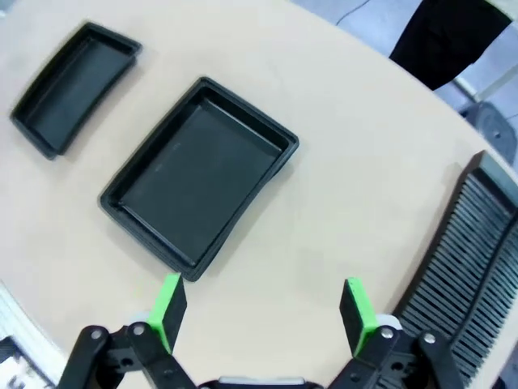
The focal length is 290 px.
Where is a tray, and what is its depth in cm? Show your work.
Position in the image: (180, 194)
Edges: (144, 244), (249, 105)
Apparent size = √((249 - 144)² + (244 - 105)²) = 174 px
Actual size ≈ 18.6 cm
Depth = focal length × actual size / apparent size = 290 × 18.6 / 174 = 31.0 cm
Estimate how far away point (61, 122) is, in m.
0.33
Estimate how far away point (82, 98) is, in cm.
33.2
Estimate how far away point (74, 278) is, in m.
0.30
